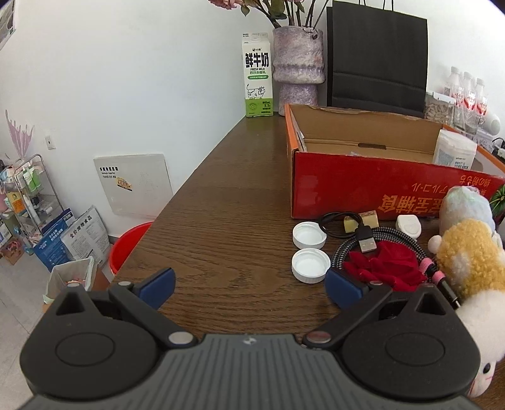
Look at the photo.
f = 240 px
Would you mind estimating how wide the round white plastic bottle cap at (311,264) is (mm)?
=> I'd put it at 30 millimeters.
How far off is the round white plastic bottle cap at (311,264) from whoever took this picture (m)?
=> Close to 0.171 meters.
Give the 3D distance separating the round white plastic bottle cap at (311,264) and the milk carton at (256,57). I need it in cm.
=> It's about 53.2 centimeters.
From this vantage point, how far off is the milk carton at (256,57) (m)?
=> 0.495 meters.
